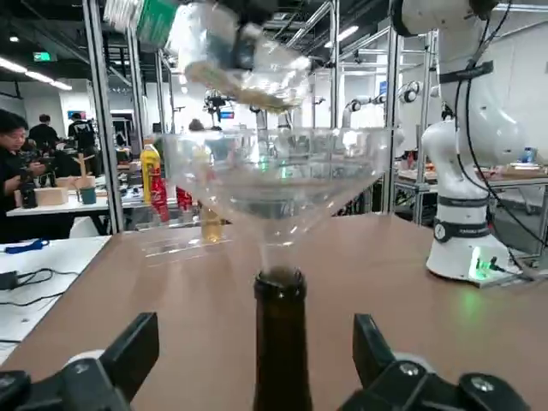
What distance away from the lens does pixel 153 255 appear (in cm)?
107.4

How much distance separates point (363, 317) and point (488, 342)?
1.970ft

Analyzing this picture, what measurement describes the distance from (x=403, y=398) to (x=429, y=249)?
1.07m

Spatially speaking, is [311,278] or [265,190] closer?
[265,190]

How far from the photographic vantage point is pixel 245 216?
0.16 meters

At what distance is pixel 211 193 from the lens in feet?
0.50

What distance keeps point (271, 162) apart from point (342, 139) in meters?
0.03

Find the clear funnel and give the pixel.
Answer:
[274, 184]

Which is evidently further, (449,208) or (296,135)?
(449,208)

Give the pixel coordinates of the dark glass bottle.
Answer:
(282, 359)

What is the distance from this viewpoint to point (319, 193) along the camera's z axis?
15.0 centimetres

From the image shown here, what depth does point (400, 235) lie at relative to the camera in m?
1.20

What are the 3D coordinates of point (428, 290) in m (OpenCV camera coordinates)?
(0.361, 0.190, 0.781)

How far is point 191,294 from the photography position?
0.80 metres

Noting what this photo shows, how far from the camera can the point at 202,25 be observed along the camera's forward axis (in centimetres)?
28.6

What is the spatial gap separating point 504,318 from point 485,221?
0.24 m

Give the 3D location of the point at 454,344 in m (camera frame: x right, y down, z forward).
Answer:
(0.315, 0.238, 0.582)

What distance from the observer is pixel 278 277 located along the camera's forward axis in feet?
0.58

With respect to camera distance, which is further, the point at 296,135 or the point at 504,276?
the point at 504,276
